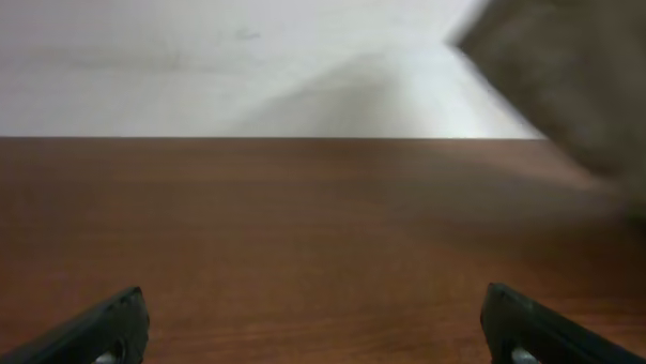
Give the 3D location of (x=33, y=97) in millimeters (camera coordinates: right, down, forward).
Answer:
(-480, -139, 563)

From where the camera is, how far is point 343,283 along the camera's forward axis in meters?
0.339

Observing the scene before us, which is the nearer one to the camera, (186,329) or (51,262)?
(186,329)

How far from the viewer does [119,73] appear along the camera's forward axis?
1.833 ft

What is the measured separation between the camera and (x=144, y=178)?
1.607 ft

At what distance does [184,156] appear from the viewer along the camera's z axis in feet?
1.809

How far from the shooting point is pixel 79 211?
41.6 cm

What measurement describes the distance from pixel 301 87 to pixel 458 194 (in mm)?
311

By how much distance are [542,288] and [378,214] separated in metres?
0.188

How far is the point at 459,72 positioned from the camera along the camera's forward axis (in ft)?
2.019

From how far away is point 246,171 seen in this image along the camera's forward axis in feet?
1.706

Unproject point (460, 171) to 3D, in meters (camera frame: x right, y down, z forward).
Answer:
(0.218, -0.016, 0.553)

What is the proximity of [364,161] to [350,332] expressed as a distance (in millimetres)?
321

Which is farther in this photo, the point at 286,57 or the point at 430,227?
the point at 286,57

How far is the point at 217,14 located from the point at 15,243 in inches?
15.86

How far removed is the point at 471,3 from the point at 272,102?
0.365 meters

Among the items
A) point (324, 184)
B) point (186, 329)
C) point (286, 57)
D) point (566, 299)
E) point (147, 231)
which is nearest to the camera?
point (186, 329)

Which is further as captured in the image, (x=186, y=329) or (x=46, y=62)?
(x=46, y=62)

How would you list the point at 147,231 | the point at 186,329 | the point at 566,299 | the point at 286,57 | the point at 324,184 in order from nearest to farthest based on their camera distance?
the point at 186,329 < the point at 566,299 < the point at 147,231 < the point at 324,184 < the point at 286,57

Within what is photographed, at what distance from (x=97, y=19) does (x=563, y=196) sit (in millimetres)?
741

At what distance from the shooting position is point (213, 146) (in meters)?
0.593

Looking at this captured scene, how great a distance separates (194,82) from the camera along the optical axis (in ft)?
1.896

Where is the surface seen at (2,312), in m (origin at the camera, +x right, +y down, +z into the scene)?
(-0.275, 0.111, 0.291)
